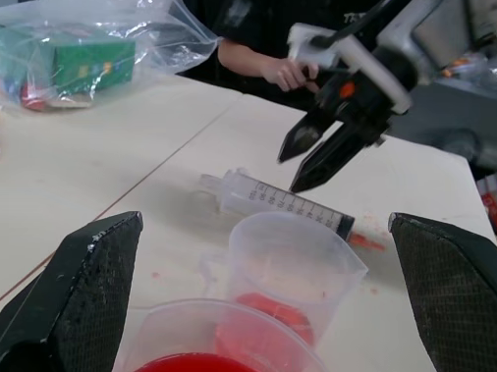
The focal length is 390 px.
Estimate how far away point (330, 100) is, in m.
0.302
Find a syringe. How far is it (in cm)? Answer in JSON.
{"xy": [245, 195], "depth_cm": 37.5}
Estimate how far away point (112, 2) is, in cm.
64.6
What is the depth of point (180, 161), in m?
0.464
